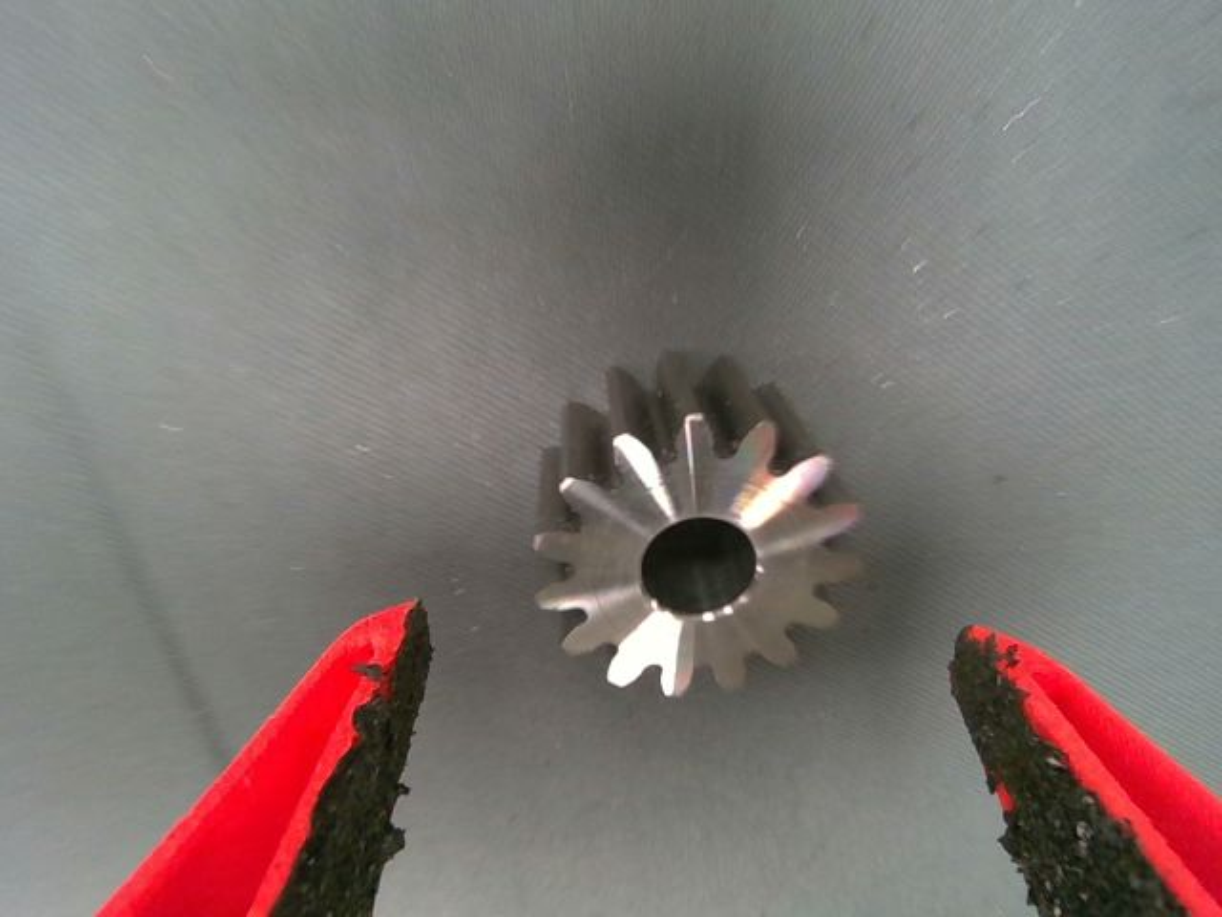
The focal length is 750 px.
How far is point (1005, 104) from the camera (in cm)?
9.8
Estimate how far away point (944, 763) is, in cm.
15.1
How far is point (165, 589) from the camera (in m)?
0.119
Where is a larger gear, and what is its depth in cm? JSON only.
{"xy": [680, 530], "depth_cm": 10.4}
